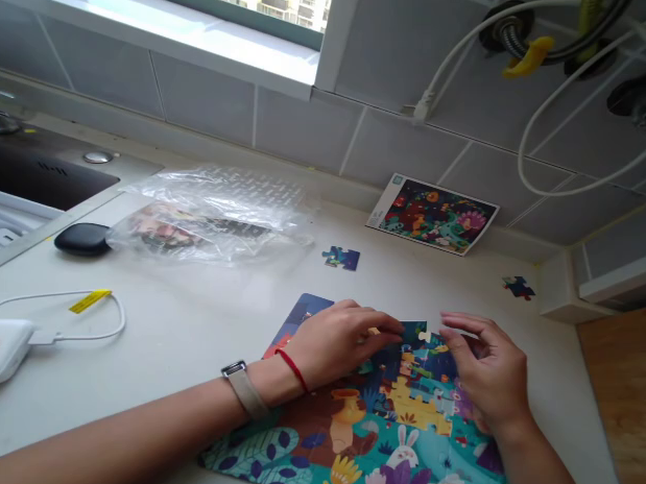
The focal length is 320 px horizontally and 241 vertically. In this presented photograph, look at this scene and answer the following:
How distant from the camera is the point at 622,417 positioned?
340mm

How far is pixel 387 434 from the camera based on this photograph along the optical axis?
31.4 cm

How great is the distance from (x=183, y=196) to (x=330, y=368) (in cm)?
33.1

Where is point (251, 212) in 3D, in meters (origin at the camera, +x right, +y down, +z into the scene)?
(-0.090, -0.049, 0.434)

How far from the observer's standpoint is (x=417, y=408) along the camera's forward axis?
1.111 feet

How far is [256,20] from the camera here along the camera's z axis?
48.5 cm

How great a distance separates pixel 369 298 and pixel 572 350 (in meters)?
0.321

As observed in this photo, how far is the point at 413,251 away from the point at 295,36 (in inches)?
17.99

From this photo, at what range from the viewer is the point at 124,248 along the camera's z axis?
0.433 meters

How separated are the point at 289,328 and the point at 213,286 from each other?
0.388 feet

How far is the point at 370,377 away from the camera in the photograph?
13.91 inches

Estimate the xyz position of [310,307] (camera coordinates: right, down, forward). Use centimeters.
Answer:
(-1.3, 10.9, 40.5)

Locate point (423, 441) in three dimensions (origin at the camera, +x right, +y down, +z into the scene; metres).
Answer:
(0.104, 0.270, 0.316)

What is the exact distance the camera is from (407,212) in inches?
20.09

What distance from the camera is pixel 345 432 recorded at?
312 millimetres

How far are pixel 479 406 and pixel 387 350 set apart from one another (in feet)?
0.384

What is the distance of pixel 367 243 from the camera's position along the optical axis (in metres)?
0.521
